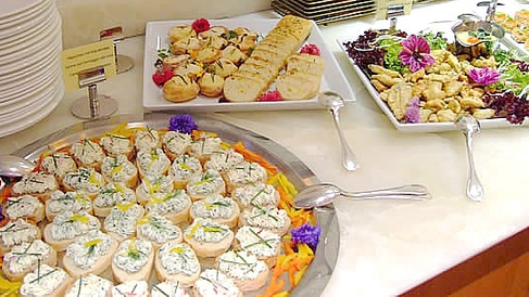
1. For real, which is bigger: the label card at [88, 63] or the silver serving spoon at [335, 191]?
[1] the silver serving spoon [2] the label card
1
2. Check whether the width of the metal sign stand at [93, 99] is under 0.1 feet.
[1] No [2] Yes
1
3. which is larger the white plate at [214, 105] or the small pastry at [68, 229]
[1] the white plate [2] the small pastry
1
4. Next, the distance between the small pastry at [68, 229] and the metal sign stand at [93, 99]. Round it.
1 foot
